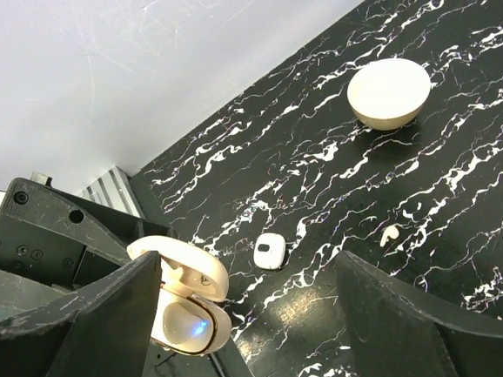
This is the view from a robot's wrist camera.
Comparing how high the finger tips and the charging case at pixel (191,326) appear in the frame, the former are higher.
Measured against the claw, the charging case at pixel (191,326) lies left.
